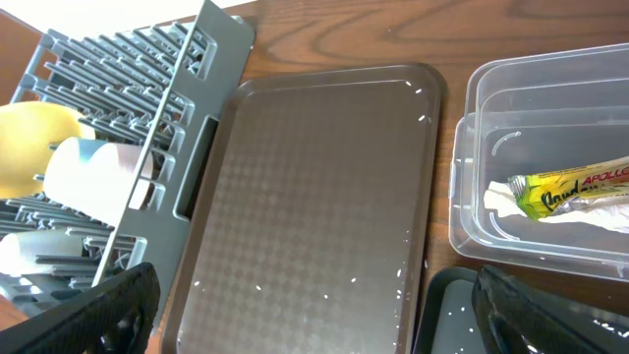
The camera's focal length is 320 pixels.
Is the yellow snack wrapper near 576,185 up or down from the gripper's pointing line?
down
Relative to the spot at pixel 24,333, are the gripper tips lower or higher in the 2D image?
higher
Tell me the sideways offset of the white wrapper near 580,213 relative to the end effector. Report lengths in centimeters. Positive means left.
-20.2
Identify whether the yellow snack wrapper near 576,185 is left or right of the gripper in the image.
right
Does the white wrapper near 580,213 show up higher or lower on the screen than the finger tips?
higher
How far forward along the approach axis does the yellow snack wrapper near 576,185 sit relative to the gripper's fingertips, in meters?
0.142
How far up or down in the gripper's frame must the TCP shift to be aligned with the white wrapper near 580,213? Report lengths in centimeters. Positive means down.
5.4
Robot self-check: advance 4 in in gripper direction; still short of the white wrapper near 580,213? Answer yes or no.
yes
